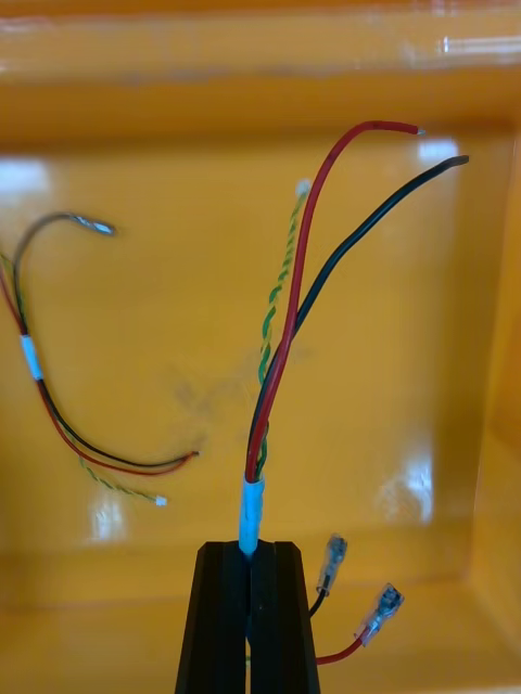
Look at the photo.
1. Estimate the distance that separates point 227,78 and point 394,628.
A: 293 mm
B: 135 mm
A
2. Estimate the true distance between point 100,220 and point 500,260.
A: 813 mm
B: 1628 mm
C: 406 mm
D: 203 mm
D
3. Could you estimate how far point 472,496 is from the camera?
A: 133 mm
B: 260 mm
B
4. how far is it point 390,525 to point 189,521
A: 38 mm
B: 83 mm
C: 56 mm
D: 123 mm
D
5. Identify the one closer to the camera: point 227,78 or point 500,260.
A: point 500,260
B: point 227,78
B
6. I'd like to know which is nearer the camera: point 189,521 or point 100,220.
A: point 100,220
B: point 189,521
A
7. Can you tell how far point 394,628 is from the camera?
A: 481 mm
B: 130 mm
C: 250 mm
C
